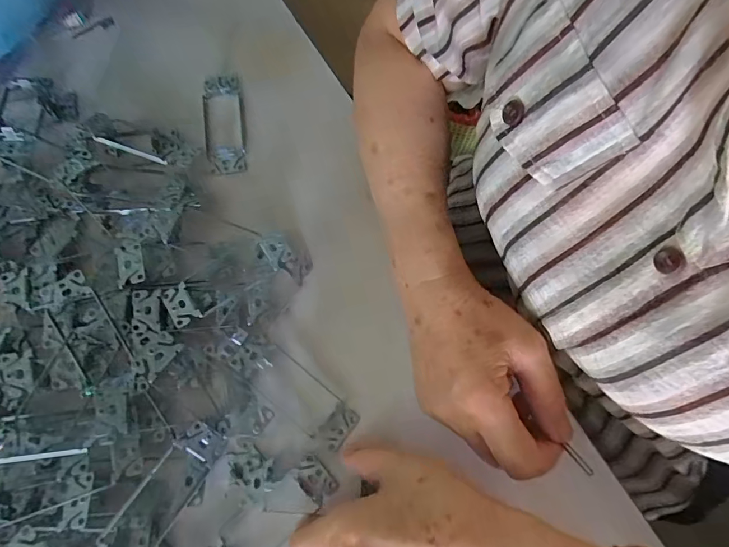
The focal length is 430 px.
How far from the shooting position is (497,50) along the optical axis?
0.253 meters

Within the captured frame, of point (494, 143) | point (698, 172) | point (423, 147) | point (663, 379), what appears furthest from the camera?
point (423, 147)

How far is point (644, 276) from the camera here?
0.208 metres

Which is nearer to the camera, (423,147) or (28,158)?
(423,147)

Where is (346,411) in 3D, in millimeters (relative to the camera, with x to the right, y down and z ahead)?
(-14, 108, 332)

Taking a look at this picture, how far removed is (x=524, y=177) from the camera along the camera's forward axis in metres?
0.238

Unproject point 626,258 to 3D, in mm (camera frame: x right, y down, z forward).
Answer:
(133, -8, 216)

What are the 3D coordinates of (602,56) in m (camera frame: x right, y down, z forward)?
(0.109, -0.099, 0.195)

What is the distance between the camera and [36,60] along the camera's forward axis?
42.7 centimetres

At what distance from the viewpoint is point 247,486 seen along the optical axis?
1.018ft

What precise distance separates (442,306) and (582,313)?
8.2 centimetres

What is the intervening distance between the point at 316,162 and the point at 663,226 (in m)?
0.306

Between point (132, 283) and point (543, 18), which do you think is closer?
point (543, 18)

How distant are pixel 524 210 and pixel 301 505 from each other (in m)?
0.255

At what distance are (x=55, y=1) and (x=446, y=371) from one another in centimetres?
49.6

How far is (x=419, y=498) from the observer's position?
0.772 feet

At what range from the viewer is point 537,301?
26.0 cm

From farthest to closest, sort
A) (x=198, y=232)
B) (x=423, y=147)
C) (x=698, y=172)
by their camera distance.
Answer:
(x=198, y=232), (x=423, y=147), (x=698, y=172)

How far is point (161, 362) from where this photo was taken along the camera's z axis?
1.027 feet

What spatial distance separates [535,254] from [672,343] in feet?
0.256

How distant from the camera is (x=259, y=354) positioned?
0.336 metres

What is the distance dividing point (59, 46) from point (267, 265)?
13.35 inches

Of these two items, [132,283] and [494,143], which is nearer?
[494,143]
